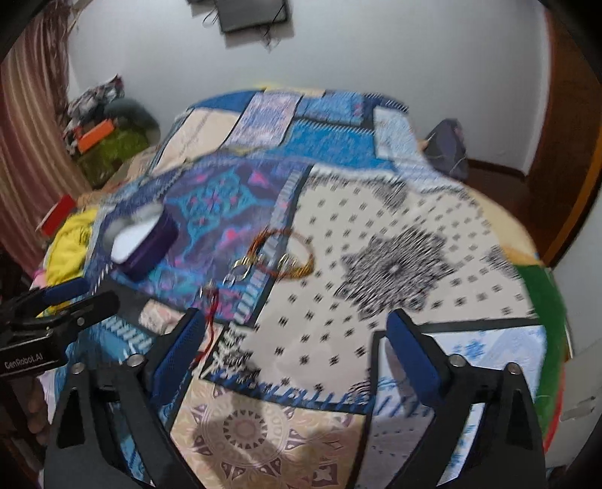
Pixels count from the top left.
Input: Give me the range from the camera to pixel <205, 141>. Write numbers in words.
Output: fifty-six centimetres
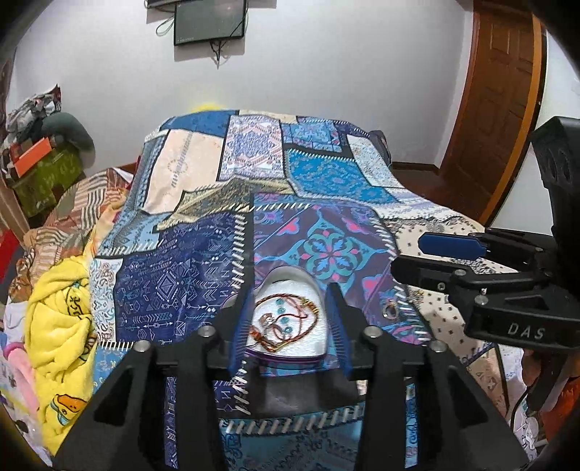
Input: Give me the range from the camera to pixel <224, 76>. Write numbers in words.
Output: one hundred three centimetres
